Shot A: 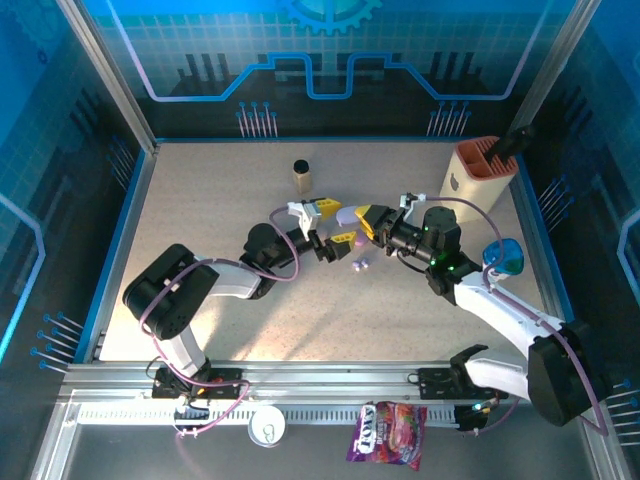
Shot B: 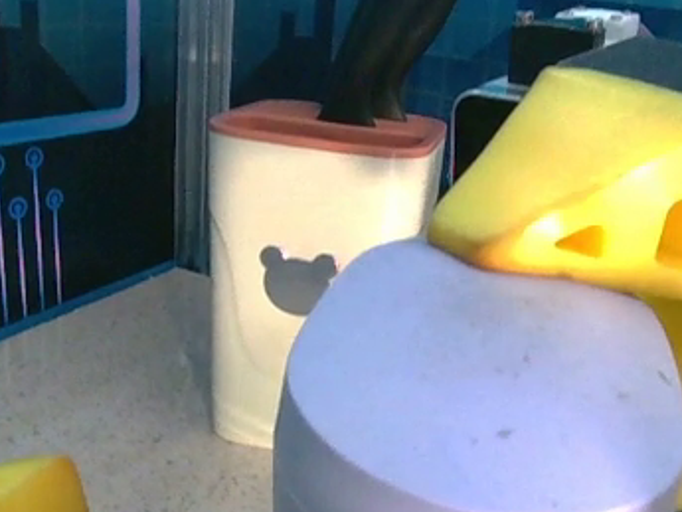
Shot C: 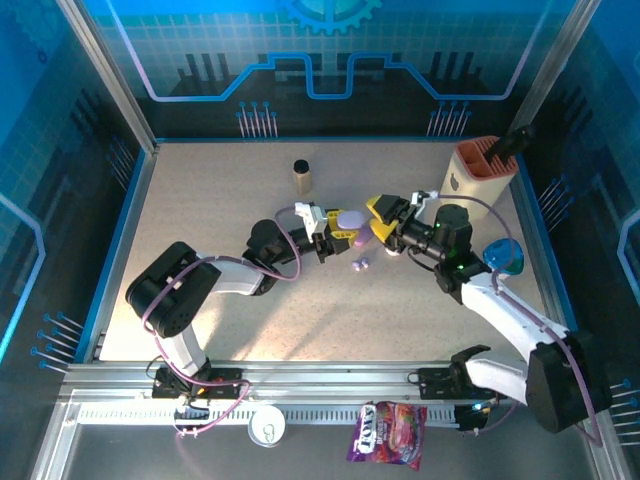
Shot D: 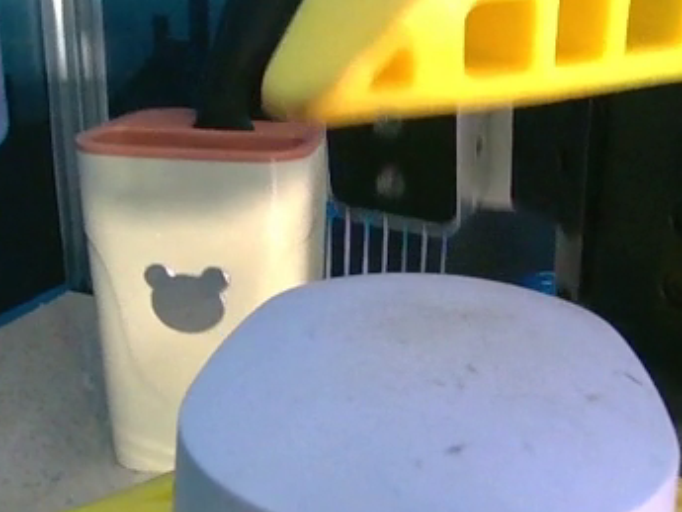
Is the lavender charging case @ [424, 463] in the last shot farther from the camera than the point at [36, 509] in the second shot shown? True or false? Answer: false
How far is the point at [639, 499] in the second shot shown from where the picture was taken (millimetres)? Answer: 64
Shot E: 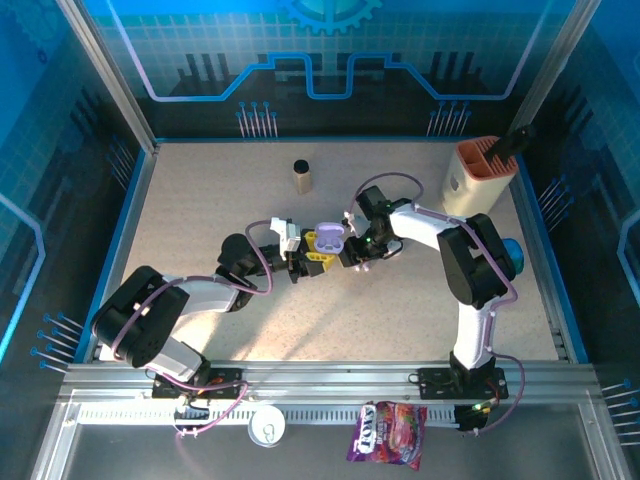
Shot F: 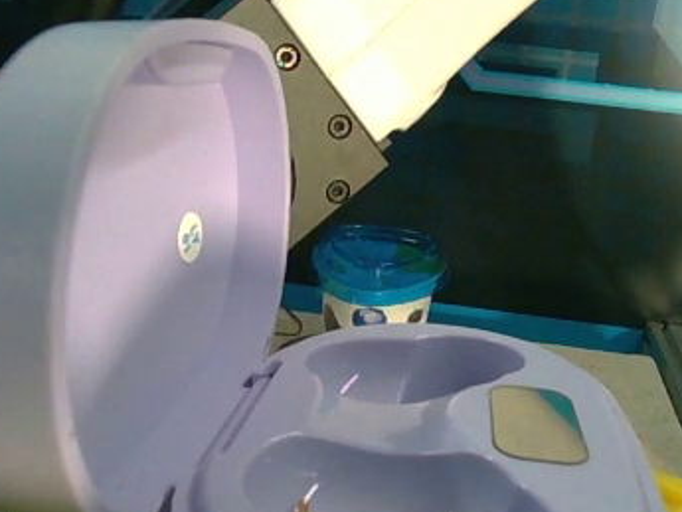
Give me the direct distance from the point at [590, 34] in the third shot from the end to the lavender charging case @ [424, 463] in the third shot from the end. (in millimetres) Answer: 73
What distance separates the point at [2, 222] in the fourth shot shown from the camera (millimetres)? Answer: 719
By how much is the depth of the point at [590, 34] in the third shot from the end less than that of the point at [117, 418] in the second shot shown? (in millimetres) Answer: 421
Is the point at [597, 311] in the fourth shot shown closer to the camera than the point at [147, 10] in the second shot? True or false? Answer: true
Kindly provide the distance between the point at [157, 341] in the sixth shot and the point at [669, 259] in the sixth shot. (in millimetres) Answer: 676
